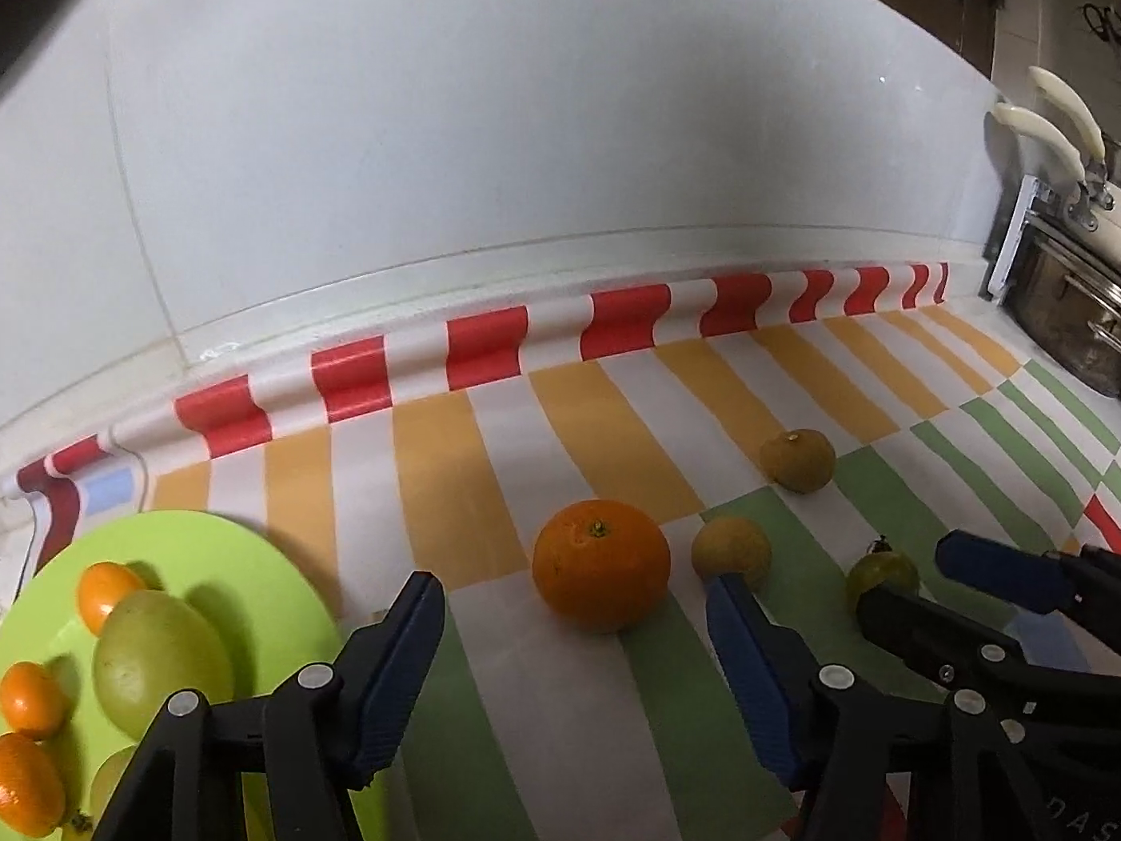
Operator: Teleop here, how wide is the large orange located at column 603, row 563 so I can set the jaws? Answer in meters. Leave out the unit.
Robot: 0.042
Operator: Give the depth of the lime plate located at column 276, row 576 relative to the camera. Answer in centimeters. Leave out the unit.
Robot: 13.8
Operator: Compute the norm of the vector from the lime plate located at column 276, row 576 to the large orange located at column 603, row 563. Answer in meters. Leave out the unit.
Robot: 0.108
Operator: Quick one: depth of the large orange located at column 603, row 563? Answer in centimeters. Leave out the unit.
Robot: 13.6
